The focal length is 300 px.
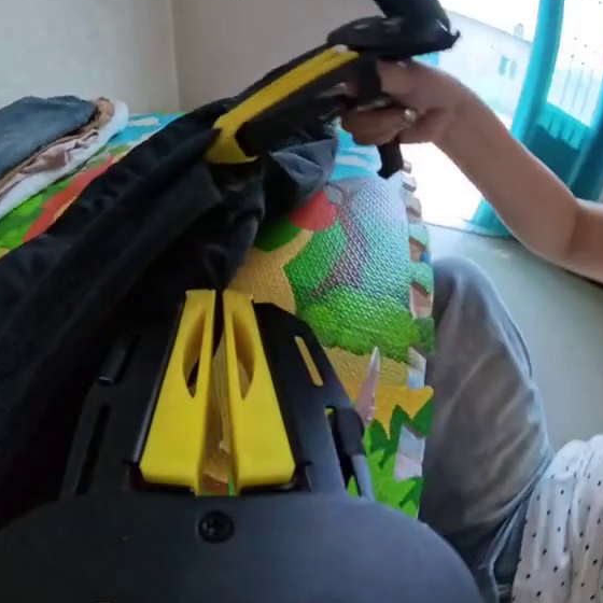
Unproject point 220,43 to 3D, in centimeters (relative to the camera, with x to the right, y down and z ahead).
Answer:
(-36.1, -144.4, 128.1)

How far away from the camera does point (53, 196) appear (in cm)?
46.8

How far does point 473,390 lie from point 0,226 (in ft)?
3.033

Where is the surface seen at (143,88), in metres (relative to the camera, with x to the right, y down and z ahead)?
(-0.763, -1.131, 1.196)

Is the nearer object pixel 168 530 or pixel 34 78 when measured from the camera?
pixel 168 530

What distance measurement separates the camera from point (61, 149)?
1.567ft

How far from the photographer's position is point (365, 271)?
15.65 inches

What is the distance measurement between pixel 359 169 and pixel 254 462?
61.6 cm

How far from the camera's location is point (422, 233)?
0.476m

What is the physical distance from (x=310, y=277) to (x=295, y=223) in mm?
112

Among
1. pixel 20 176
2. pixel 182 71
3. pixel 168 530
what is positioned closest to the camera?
pixel 168 530

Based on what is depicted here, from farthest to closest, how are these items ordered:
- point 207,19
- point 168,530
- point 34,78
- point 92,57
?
point 207,19
point 92,57
point 34,78
point 168,530

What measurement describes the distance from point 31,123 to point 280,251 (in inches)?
27.22

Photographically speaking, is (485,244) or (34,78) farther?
(485,244)

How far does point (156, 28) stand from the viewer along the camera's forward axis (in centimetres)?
105.9

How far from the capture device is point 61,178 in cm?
51.5

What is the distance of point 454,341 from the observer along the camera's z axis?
0.487 m

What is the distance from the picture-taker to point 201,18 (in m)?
1.158

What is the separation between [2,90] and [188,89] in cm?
119.5

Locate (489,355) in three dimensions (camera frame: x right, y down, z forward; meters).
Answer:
(0.312, 0.088, 0.458)

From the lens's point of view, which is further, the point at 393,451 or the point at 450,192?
the point at 450,192

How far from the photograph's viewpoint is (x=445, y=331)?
1.642 ft

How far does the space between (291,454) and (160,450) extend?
0.031 metres
